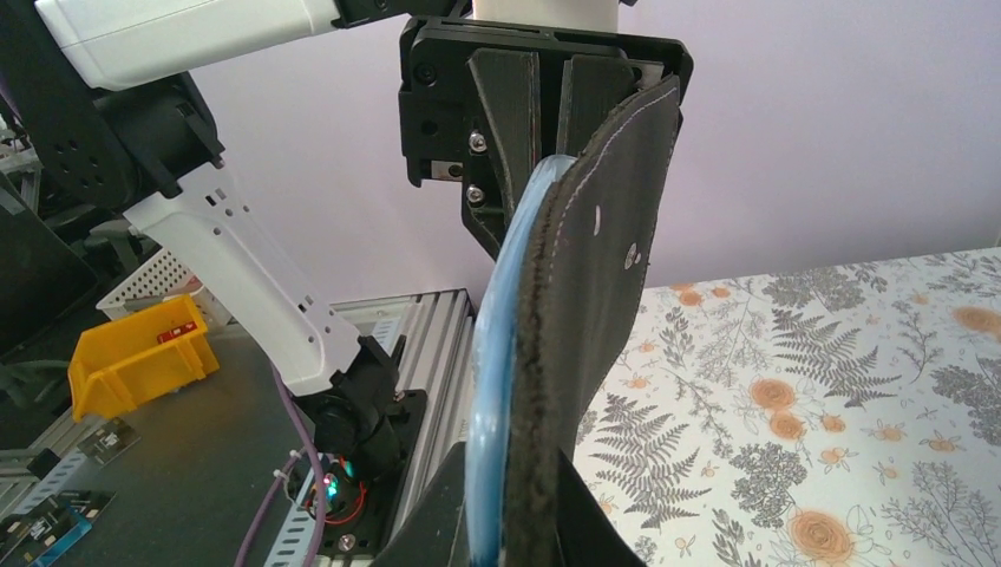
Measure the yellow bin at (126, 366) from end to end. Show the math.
True size ≈ 18.6 cm
Edges: (71, 384), (205, 334)
Size in the image = √((205 - 71)² + (384 - 334)²) = 143 px
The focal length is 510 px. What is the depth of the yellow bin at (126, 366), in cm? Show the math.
Distance = focal length × true size / size in the image = 510 × 18.6 / 143 = 66.3 cm
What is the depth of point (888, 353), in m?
0.515
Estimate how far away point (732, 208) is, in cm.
65.8
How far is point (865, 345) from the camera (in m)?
0.531
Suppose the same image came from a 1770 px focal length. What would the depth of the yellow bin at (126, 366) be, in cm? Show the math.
Distance = focal length × true size / size in the image = 1770 × 18.6 / 143 = 230.2 cm
